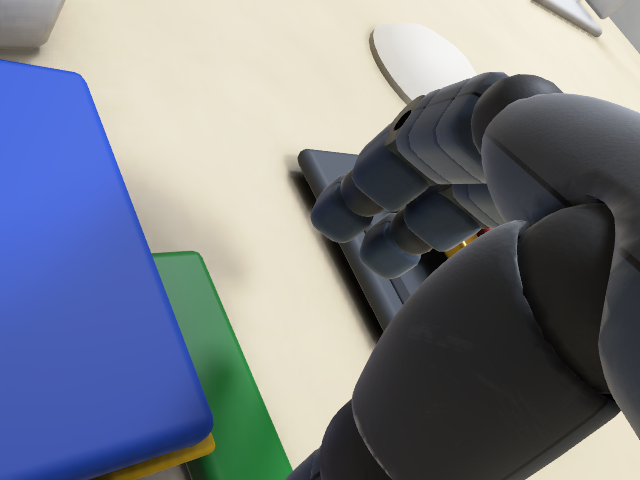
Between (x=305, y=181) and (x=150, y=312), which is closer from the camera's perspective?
(x=150, y=312)

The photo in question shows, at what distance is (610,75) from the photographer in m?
1.057

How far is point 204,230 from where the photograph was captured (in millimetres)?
239

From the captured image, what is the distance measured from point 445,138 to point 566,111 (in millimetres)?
35

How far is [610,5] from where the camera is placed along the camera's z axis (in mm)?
1151

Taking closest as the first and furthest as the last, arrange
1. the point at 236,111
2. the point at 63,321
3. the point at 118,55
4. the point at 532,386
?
the point at 532,386, the point at 63,321, the point at 118,55, the point at 236,111

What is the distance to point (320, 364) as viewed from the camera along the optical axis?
23.6cm

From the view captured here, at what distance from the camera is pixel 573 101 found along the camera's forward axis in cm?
9.4

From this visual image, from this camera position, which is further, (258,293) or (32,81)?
(258,293)

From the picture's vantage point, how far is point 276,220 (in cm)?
26.9

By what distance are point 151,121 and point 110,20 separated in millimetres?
60

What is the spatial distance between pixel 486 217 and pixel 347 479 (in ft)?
0.274

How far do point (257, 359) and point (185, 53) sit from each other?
0.163m

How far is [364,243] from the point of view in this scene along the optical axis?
0.185 m

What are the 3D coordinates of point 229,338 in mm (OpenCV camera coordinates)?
(-30, 32, 200)

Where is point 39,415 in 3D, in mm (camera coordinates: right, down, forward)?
(-62, 39, 134)

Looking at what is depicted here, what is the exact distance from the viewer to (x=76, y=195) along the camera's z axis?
175 mm

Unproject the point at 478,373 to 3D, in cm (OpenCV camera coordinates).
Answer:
(1.9, 1.6, 7.2)

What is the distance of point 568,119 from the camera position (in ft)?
0.288

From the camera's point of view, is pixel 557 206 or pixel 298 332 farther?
pixel 298 332

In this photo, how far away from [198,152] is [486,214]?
0.494 feet

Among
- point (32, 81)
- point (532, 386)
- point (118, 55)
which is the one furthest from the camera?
point (118, 55)

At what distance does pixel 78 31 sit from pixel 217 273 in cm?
12.4
